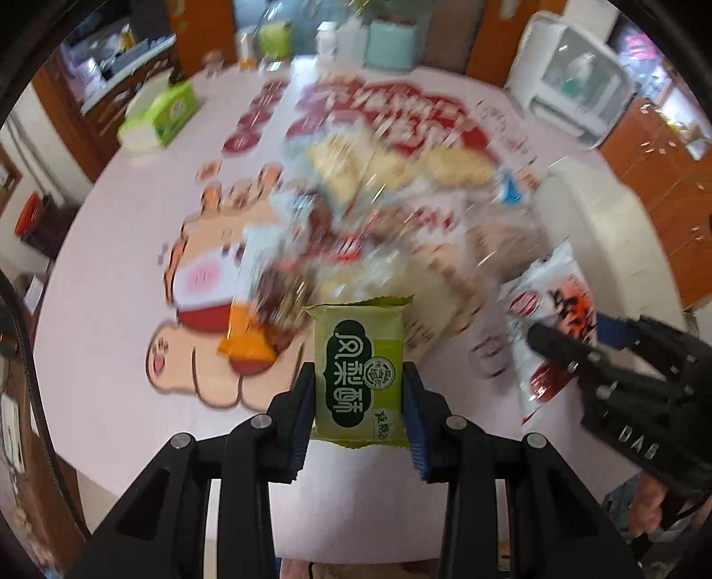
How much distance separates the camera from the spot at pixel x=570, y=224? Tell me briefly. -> 0.212 m or so.
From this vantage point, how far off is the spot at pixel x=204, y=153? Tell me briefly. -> Maybe 0.278 m.
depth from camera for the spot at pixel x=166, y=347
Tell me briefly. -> 0.193 m from the camera.
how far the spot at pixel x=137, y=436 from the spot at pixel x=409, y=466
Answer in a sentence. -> I get 0.232 m.
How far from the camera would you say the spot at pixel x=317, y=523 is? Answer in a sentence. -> I'd estimate 0.154 m.
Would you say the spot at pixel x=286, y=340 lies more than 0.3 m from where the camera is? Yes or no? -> No.
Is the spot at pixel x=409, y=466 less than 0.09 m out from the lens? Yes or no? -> No.
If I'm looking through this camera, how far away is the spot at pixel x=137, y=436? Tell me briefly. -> Depth: 0.161 m.
